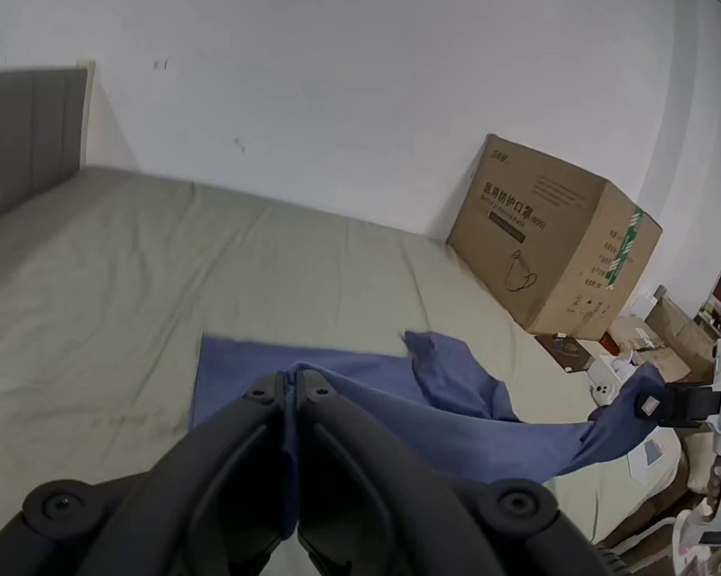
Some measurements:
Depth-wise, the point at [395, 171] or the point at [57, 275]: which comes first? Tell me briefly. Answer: Closer: the point at [57, 275]
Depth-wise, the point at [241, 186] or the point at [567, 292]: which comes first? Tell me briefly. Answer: Closer: the point at [567, 292]
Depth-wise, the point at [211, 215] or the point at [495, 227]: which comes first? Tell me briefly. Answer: Closer: the point at [211, 215]
